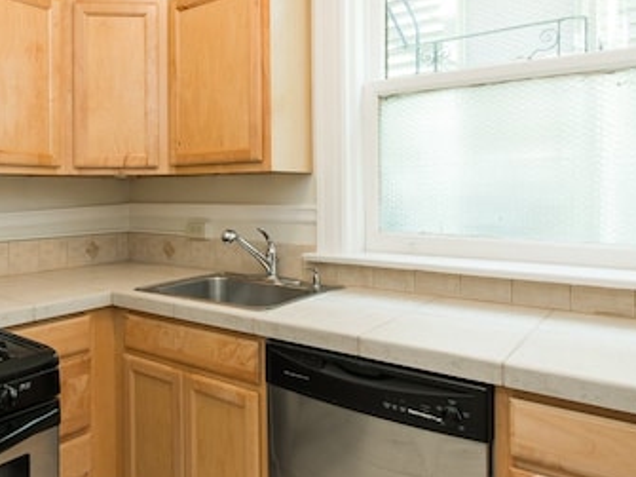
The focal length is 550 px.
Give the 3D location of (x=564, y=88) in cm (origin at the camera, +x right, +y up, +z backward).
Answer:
(74, 47, -189)

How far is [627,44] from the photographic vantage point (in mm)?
1815

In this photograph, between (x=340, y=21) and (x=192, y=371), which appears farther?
(x=340, y=21)

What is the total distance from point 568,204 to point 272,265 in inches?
40.4

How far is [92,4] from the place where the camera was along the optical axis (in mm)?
2033

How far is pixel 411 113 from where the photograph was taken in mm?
2128

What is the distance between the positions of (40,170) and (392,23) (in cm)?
145

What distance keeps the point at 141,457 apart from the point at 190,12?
66.4 inches

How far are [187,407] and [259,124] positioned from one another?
101 centimetres

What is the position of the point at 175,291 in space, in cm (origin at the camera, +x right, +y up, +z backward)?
(-57, -21, -212)

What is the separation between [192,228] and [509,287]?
1.32 m

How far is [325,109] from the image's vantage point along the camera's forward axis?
2.16 m

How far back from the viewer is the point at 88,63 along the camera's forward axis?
2.04 metres

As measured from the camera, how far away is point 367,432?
4.77 ft

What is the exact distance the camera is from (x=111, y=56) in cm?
208

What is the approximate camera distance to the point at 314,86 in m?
2.17

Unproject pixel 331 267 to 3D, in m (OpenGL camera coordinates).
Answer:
(0.03, -0.10, -2.18)

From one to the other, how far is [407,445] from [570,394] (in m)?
0.38

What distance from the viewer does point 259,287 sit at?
2.23 meters
